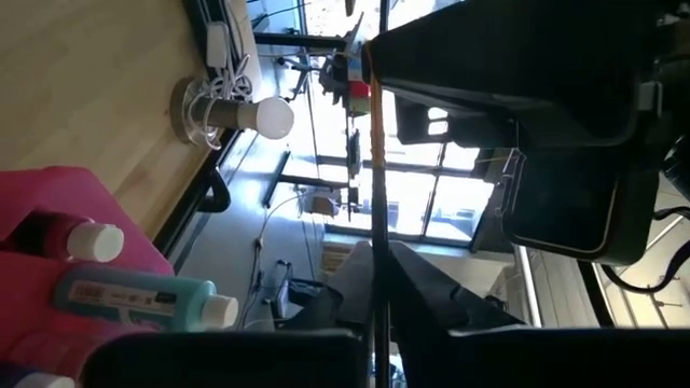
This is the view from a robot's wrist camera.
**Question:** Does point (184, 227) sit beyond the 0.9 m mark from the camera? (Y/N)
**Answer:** N

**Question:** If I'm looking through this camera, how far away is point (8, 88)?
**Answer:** 26.3 cm

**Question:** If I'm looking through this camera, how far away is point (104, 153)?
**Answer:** 35.6 cm

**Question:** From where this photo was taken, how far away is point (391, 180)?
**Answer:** 487.1 cm

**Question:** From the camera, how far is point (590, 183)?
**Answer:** 14.5 cm

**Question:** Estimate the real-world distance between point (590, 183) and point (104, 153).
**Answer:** 41.5 cm

